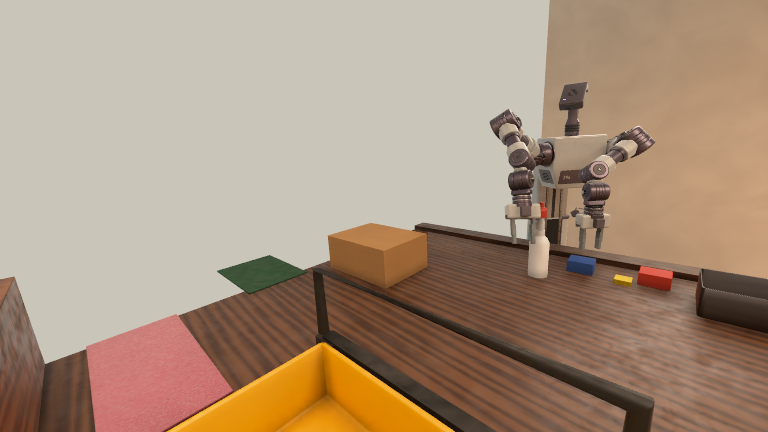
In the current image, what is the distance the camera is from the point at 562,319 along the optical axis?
87.5cm

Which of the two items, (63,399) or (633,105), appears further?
(633,105)

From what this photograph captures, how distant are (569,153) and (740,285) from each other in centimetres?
77.6

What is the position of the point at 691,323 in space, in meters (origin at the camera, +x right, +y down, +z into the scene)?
(0.836, 0.292, 0.825)

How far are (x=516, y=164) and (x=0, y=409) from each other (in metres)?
1.32

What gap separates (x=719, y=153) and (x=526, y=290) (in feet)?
7.99

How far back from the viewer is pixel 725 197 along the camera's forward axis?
2.27 m

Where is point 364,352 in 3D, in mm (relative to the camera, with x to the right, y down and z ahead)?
(-38, 265, 590)

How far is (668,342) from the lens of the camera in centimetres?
75.6

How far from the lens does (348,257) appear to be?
124.4 cm

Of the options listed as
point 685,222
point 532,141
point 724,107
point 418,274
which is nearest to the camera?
point 418,274

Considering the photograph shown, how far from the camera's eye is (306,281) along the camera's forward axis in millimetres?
1224

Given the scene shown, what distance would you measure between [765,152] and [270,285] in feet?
10.82

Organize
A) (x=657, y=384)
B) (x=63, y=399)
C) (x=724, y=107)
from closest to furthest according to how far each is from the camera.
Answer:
(x=657, y=384) < (x=63, y=399) < (x=724, y=107)

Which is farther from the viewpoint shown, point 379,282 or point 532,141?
point 532,141

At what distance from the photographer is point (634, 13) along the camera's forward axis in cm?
242.0

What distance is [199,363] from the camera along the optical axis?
761mm

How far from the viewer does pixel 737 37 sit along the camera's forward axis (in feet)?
6.86

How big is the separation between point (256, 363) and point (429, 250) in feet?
3.09

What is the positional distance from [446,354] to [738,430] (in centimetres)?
51.5

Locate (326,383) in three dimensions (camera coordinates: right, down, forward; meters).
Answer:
(-0.120, 0.348, 0.632)

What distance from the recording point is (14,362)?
0.58 metres

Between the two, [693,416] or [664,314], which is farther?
[664,314]
